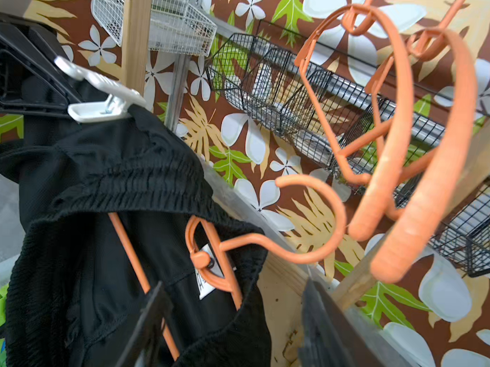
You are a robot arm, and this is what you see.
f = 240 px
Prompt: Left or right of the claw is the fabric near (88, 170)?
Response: left

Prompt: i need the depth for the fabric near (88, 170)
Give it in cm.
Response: 19.1 cm

